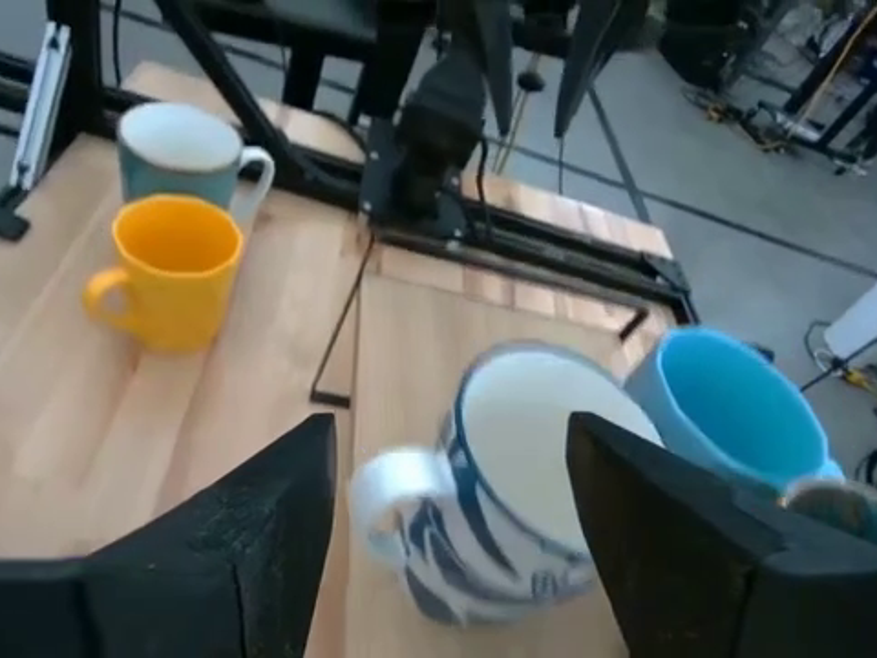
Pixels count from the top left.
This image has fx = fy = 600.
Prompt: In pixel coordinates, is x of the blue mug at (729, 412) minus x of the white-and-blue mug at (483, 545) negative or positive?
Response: positive

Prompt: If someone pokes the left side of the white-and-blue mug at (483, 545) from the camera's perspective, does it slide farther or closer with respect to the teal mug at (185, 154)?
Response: farther

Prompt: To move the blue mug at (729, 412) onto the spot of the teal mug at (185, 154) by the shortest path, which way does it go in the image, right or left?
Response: left

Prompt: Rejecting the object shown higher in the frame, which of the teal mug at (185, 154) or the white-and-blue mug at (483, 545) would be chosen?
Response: the white-and-blue mug

